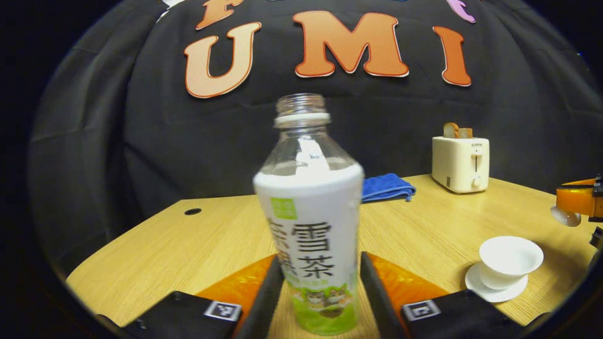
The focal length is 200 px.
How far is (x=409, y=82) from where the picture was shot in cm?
51.3

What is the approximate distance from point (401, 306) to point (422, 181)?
60.2 centimetres

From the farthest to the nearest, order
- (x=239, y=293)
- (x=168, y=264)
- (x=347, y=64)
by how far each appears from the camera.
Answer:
1. (x=347, y=64)
2. (x=168, y=264)
3. (x=239, y=293)

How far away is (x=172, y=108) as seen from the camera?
0.587 meters

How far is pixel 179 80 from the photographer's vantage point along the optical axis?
0.569 meters

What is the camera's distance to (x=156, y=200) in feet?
2.133

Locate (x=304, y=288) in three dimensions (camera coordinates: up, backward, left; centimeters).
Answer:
(-9.1, -11.2, 0.0)

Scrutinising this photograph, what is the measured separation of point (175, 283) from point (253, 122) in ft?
1.739

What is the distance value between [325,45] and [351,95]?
21.8 centimetres

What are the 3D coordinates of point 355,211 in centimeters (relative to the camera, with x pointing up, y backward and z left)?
(-2.7, -10.6, -3.0)

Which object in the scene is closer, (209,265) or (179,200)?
(209,265)

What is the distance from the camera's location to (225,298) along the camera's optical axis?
0.258ft

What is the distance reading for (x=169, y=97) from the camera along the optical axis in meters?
0.580

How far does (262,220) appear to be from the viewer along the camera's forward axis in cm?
44.6

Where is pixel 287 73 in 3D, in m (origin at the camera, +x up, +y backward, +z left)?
(0.345, -0.558, 0.053)

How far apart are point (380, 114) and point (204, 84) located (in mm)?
608

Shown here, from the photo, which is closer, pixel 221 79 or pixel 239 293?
pixel 239 293

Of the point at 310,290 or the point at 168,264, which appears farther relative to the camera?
the point at 168,264

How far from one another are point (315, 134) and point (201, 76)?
683mm

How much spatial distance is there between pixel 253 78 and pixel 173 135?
1.205 feet

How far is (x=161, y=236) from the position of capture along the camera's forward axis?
38.0 centimetres

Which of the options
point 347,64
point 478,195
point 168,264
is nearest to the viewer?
point 168,264

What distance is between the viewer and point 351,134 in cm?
59.9
